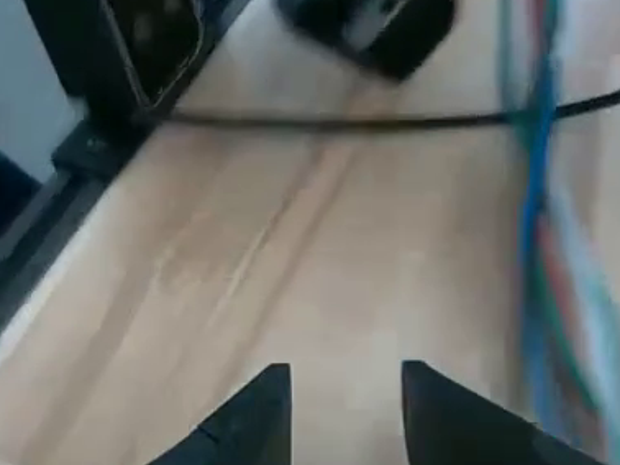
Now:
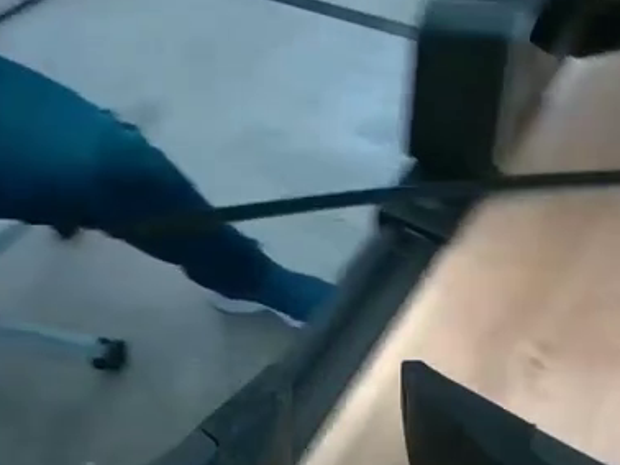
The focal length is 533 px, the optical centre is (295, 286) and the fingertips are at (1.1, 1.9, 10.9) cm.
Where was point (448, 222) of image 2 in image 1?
[116, 161]
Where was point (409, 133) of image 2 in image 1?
[58, 77]
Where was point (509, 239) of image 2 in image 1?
[164, 169]
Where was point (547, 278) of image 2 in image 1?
[192, 196]
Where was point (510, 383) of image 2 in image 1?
[150, 287]
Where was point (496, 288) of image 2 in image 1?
[148, 210]
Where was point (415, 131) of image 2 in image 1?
[60, 75]
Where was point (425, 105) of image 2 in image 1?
[56, 51]
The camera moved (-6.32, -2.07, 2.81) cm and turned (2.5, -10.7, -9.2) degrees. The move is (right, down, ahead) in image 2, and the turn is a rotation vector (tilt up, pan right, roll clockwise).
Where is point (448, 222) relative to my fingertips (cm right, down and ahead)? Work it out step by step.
Match in image 1: (116, 161)
Lens distortion: small
Corrected for the turn = (116, 161) rotated by (-2.5, 10.7, 9.2) degrees = (241, 172)
Shift in x = 241 - 448 = -207 px
Pixels from centre = 241 - 295 = -54 px
Depth = (focal length · move right - pixels from centre · move ahead) / shift = (533 · (-6.32) - (-54) · 2.81) / (-207) = (-3368.56 - (-151.74)) / (-207) = -3216.82 / (-207) = 15.5 cm
Right of the camera = (x - centre x) · depth / focal length = (448 - 295) · 15.5 / 533 = 4.4 cm
Down from the camera = (y - centre y) · depth / focal length = (222 - 286) · 15.5 / 533 = -1.9 cm
Offset = (right, down, depth) - fingertips = (4.4, -1.9, 15.5) - (1.1, 1.9, 10.9) = (3.3, -3.8, 4.6) cm
If I closed now, would that point be between the fingertips? no
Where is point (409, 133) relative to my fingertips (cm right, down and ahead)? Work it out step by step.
Match in image 1: (58, 77)
Lens distortion: small
Corrected for the turn = (58, 77) rotated by (-2.5, 10.7, 9.2) degrees = (203, 89)
Shift in x = 203 - 409 = -206 px
Pixels from centre = 203 - 295 = -92 px
Depth = (focal length · move right - pixels from centre · move ahead) / shift = (533 · (-6.32) - (-92) · 2.81) / (-206) = (-3368.56 - (-258.52)) / (-206) = -3110.04 / (-206) = 15.1 cm
Right of the camera = (x - centre x) · depth / focal length = (409 - 295) · 15.1 / 533 = 3.2 cm
Down from the camera = (y - centre y) · depth / focal length = (133 - 286) · 15.1 / 533 = -4.3 cm
Offset = (right, down, depth) - fingertips = (3.2, -4.3, 15.1) - (1.1, 1.9, 10.9) = (2.1, -6.2, 4.2) cm
If I closed now, would that point be between the fingertips? no
